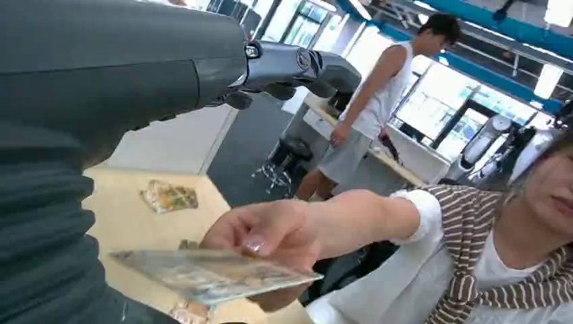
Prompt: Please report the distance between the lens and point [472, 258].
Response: 0.454 metres

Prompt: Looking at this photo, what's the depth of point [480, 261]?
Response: 0.456 metres

